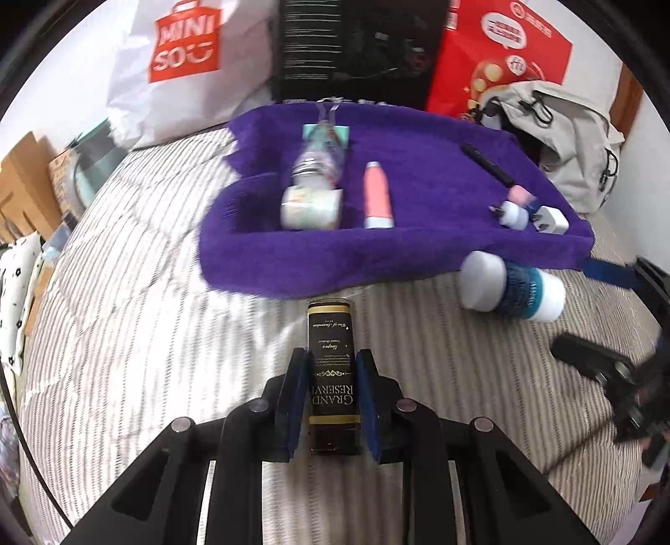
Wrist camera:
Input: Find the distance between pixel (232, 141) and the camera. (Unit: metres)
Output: Around 0.243 metres
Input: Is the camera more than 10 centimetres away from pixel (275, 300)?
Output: Yep
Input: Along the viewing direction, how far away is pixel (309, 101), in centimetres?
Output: Around 28.0 centimetres
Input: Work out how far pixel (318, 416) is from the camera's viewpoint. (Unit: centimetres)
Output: Around 10.5 centimetres
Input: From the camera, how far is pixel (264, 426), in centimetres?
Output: Around 7.0 centimetres
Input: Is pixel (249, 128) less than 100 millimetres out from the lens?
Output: Nope
